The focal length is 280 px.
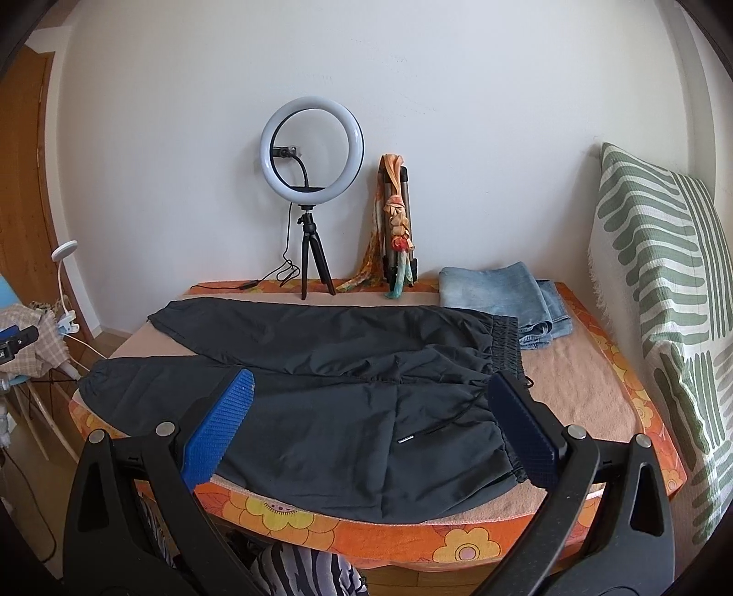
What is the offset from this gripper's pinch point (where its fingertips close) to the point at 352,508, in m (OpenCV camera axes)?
(-0.019, 0.199, 0.109)

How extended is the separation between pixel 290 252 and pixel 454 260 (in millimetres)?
461

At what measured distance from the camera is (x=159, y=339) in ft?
1.893

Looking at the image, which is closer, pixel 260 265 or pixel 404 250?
pixel 404 250

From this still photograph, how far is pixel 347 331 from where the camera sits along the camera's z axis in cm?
55.5

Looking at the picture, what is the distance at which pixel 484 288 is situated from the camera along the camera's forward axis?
60.2cm

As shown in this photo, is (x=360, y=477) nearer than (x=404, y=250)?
Yes

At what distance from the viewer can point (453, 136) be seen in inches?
23.10

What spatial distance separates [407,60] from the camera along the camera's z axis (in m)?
0.509

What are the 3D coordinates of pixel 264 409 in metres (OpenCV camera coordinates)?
(-0.156, 0.179, 0.377)

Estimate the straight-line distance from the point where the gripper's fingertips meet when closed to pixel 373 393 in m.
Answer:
0.283

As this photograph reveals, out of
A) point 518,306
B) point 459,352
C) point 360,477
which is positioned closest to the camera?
point 360,477

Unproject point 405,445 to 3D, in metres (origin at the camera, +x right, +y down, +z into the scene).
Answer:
(0.047, 0.199, 0.320)

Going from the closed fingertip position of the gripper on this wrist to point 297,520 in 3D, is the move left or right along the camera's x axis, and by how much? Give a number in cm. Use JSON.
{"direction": "left", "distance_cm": 8.1}

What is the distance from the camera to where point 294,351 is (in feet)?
1.585

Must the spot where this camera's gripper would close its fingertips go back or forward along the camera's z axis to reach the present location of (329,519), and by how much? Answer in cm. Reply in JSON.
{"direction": "forward", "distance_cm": 10.7}

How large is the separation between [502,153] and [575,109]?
277mm

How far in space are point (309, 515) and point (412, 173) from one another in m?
0.699

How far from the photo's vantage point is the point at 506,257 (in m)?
0.703

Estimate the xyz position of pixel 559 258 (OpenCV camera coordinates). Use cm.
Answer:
(54.6, -9.0, 67.4)

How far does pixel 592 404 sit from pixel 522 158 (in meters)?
0.575

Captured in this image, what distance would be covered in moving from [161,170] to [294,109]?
23.01 inches

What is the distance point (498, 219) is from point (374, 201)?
32.1 cm

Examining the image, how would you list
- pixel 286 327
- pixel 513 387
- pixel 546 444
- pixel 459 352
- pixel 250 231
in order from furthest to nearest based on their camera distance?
pixel 250 231, pixel 286 327, pixel 459 352, pixel 513 387, pixel 546 444

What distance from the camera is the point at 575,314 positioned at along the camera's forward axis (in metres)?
0.543

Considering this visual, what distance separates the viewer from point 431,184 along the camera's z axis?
2.141 ft
